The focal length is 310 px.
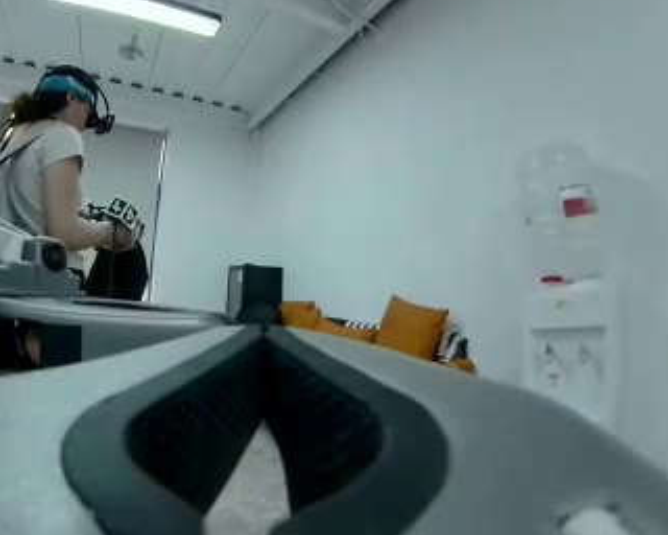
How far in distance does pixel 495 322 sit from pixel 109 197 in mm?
3390

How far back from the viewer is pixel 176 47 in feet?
6.721

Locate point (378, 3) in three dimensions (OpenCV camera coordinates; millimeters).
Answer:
(390, -1720, 1645)

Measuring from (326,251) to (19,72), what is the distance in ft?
11.637

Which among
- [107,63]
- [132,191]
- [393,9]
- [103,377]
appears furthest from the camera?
[132,191]

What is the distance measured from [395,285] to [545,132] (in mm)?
1126

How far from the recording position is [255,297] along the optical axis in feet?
9.185

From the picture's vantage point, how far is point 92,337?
4.28 inches

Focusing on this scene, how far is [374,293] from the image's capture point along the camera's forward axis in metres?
2.066

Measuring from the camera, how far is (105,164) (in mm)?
2621

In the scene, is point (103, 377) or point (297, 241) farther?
point (297, 241)

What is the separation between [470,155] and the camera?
1497 millimetres

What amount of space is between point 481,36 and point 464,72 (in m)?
0.213

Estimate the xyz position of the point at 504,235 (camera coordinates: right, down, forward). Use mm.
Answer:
(774, -113, 1407)

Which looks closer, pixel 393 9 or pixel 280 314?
pixel 393 9

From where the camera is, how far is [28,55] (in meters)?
1.657

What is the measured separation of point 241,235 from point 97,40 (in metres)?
2.505

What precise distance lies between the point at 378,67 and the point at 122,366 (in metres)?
2.352

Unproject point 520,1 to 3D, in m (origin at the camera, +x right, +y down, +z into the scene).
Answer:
(1.009, -1.197, 1.118)

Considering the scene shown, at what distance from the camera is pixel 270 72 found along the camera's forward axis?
8.553 feet

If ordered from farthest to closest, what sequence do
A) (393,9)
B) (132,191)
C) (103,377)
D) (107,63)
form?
(132,191), (107,63), (393,9), (103,377)

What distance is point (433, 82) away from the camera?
63.40 inches

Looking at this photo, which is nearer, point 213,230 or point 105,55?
point 105,55
